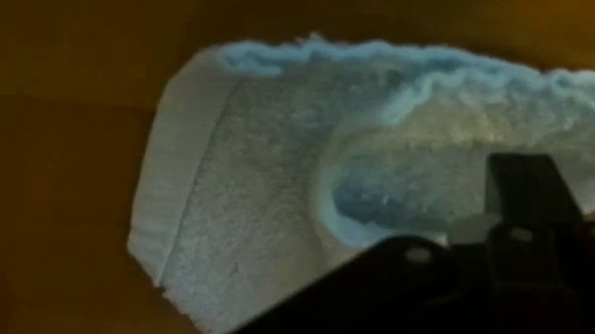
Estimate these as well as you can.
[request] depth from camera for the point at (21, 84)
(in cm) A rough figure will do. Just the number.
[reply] 16
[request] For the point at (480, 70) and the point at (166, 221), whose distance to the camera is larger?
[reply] point at (166, 221)
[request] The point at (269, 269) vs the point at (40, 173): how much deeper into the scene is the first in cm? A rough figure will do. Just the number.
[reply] 3
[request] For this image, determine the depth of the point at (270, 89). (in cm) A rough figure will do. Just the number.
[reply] 15
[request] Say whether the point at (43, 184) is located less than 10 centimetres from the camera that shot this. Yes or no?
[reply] No
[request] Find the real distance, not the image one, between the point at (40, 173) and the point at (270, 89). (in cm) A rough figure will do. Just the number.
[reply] 7
